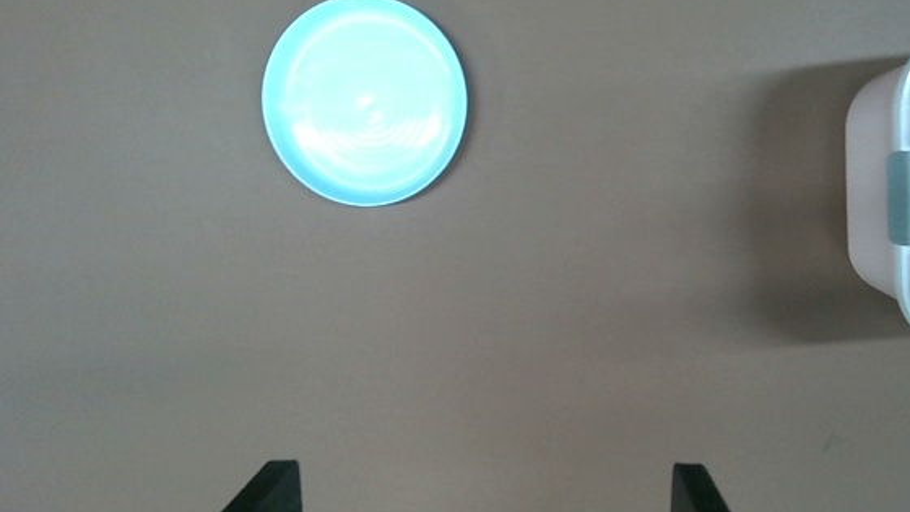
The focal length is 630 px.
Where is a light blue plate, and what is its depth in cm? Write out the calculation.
Location: (363, 99)
Edges: (262, 100), (467, 100)
Span in pixels = 467 - 262 = 205 px
Real span: about 18.5 cm
Distance = focal length * real span / span in pixels = 630 * 18.5 / 205 = 56.9 cm
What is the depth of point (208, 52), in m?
0.578
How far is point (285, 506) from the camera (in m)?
0.142
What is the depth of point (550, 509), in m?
0.634
